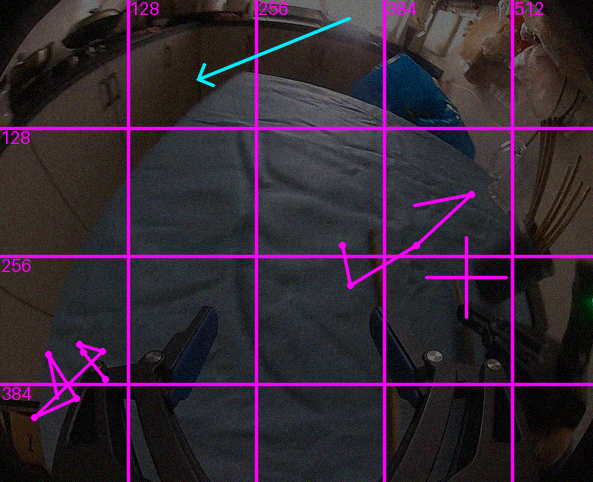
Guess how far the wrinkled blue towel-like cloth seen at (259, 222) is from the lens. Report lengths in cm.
19.4
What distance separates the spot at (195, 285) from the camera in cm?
15.6
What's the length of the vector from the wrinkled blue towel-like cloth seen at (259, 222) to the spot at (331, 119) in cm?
23.5
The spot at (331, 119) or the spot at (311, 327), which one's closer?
spot at (311, 327)
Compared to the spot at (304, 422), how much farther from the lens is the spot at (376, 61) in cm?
76.8
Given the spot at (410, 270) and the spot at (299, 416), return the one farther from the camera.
spot at (410, 270)
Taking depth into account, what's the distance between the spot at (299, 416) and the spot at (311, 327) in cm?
6.8
